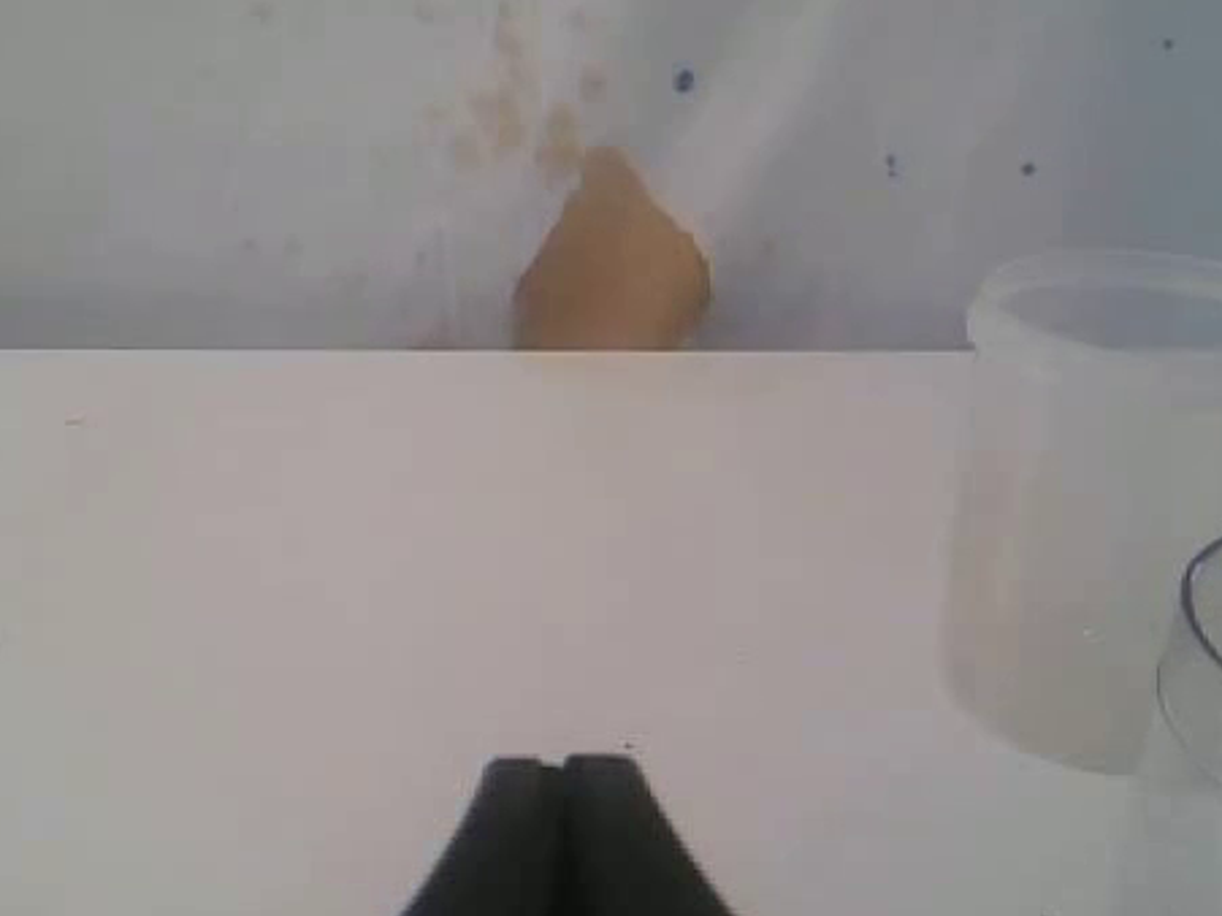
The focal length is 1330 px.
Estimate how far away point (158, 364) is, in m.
0.68
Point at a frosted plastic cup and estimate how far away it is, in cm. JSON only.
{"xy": [1142, 375], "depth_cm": 35.8}
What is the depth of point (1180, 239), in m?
0.70
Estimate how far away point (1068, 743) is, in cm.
42.2
